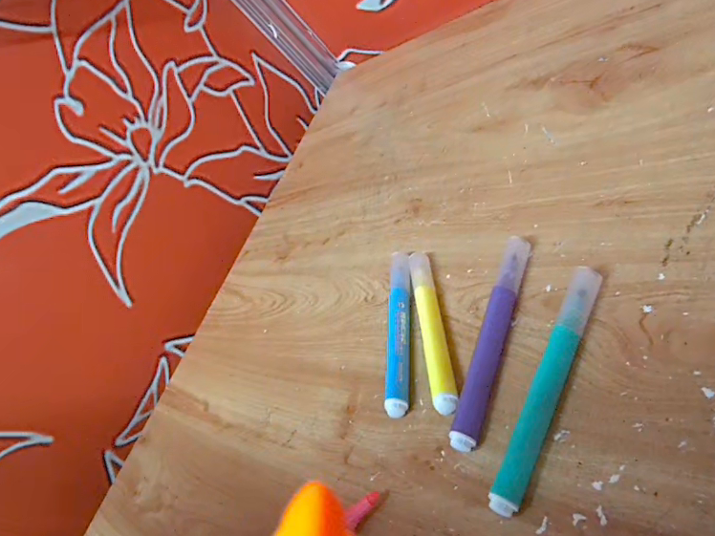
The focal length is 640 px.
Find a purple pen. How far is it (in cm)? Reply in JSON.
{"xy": [469, 424], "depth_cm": 36.0}
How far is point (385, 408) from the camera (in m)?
0.434
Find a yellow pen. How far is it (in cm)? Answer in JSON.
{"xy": [437, 353], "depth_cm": 41.0}
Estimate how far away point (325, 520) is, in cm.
6.8
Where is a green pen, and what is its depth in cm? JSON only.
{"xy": [584, 289], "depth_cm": 35.5}
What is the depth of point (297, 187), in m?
0.753
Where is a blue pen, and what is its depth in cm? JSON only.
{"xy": [399, 261], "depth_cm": 49.8}
